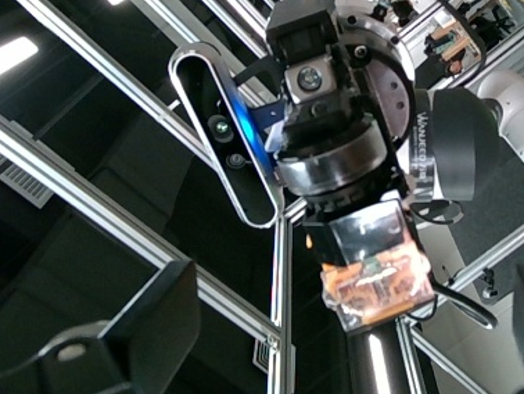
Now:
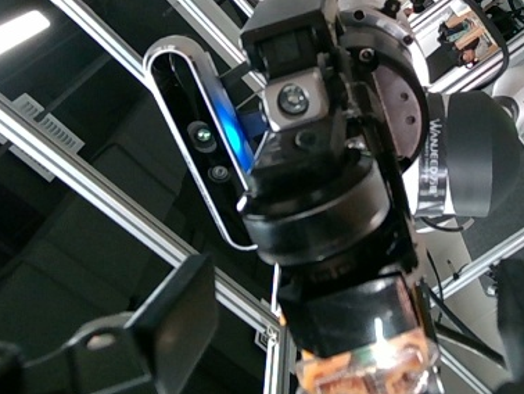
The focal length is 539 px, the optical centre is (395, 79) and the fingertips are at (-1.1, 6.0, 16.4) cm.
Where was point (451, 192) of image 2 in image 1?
[439, 178]
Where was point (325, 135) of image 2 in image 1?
[335, 102]
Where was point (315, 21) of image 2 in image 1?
[323, 19]
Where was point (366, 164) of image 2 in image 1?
[367, 121]
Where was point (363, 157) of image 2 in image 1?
[365, 117]
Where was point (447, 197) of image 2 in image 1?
[435, 183]
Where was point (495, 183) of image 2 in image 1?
[478, 169]
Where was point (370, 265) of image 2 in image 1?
[375, 194]
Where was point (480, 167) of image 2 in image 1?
[464, 153]
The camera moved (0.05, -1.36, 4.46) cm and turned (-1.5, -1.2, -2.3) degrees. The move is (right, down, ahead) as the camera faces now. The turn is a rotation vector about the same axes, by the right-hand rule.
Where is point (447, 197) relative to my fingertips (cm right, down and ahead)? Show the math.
Same point in image 1: (435, 183)
Lens distortion: small
With the camera's turn undone = (435, 183) rotated by (1.5, 1.2, 2.3) degrees = (442, 170)
Disparity in y = 170 − 197 = -27 px
Pixels from centre = 170 − 79 = 91 px
Depth = (focal length × move down − pixels from centre × move ahead) ÷ disparity = (539 × (-1.36) − 91 × 4.46) ÷ (-27) = (-733.04 − 405.86) ÷ (-27) = -1138.9 ÷ (-27) = 42.2 cm
Right of the camera = (x − centre x) × depth ÷ focal length = (447 − 395) × 42.2 ÷ 539 = 4.1 cm
Down from the camera = (y − centre y) × depth ÷ focal length = (197 − 79) × 42.2 ÷ 539 = 9.2 cm
From the fingertips = (right, down, depth) − fingertips = (4.1, 9.2, 42.2) − (-1.1, 6.0, 16.4) = (5.2, 3.2, 25.8) cm
Would the fingertips close on that exact spot? no
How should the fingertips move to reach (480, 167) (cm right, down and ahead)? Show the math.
Same point in image 1: (464, 153)
Lens distortion: small
With the camera's turn undone = (464, 153) rotated by (1.5, 1.2, 2.3) degrees = (473, 142)
Disparity in y = 142 − 167 = -25 px
Pixels from centre = 142 − 79 = 63 px
Depth = (focal length × move down − pixels from centre × move ahead) ÷ disparity = (539 × (-1.36) − 63 × 4.46) ÷ (-25) = (-733.04 − 280.98) ÷ (-25) = -1014.02 ÷ (-25) = 40.6 cm
Right of the camera = (x − centre x) × depth ÷ focal length = (480 − 395) × 40.6 ÷ 539 = 6.4 cm
Down from the camera = (y − centre y) × depth ÷ focal length = (167 − 79) × 40.6 ÷ 539 = 6.6 cm
From the fingertips = (right, down, depth) − fingertips = (6.4, 6.6, 40.6) − (-1.1, 6.0, 16.4) = (7.5, 0.6, 24.2) cm
Would the fingertips close on that exact spot? no
